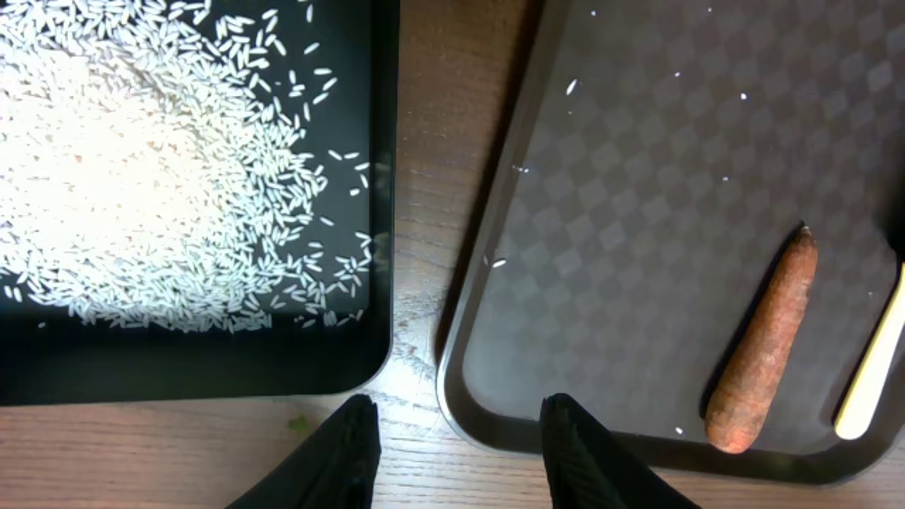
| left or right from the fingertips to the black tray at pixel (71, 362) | left |
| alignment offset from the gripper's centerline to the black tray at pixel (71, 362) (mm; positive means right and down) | [-162, 54] |
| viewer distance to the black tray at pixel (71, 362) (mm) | 193 |
